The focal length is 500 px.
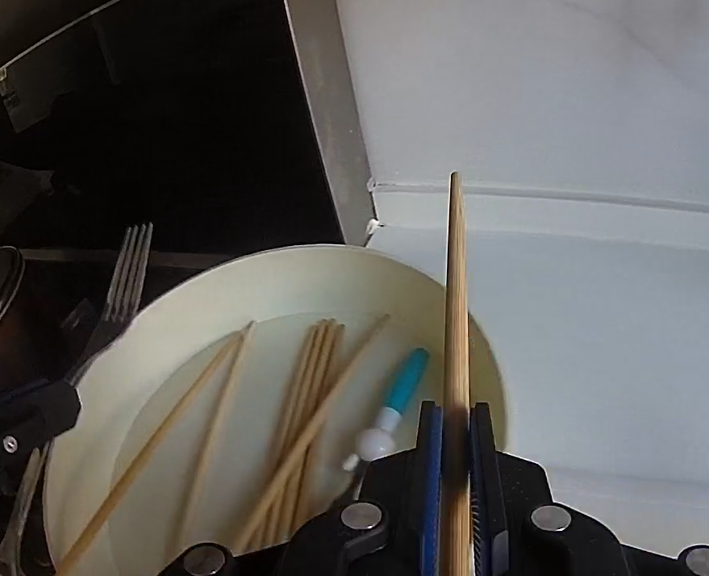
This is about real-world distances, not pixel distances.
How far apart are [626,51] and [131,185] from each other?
502mm

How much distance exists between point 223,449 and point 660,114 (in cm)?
42.1

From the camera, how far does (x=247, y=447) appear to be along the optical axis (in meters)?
0.310

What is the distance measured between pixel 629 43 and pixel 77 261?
0.715 metres

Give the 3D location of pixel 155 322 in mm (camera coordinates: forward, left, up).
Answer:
(361, 155, -25)

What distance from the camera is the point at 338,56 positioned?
0.397m

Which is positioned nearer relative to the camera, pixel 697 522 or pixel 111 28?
pixel 697 522

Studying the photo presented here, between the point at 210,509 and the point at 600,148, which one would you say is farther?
the point at 600,148

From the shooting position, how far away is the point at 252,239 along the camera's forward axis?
0.489 m

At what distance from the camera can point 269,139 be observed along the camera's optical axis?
40.0 centimetres

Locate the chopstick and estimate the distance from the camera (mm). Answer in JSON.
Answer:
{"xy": [456, 322], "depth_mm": 149}

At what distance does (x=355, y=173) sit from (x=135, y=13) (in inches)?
10.25

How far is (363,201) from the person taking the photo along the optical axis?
0.481m

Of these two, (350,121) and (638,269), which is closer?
(638,269)

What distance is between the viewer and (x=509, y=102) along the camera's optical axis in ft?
1.264

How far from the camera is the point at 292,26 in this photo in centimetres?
32.9

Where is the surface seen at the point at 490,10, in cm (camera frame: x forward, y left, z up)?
(33.9, -9.7, 22.2)

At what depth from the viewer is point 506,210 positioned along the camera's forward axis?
443 millimetres
